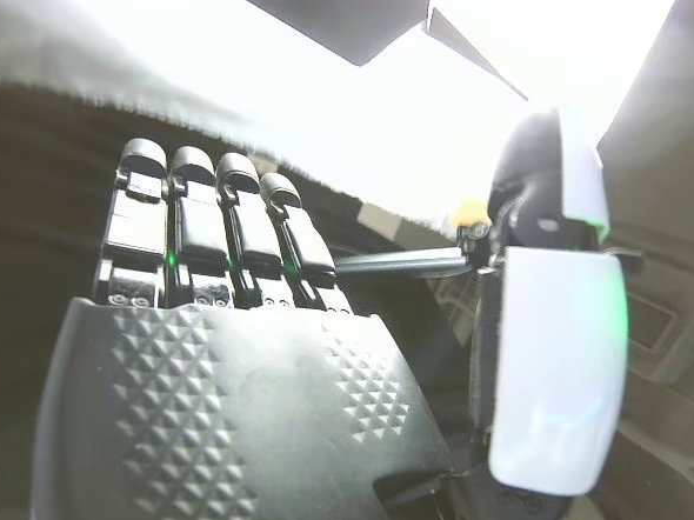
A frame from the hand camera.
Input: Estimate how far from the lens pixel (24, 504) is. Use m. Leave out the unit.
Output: 0.343
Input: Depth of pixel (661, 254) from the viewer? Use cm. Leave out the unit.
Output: 148.8
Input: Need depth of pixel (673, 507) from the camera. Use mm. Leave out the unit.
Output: 1303
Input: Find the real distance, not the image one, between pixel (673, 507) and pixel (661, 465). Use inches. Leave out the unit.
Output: 5.8
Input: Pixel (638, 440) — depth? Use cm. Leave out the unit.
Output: 144.1
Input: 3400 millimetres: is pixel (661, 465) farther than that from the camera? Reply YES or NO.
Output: NO
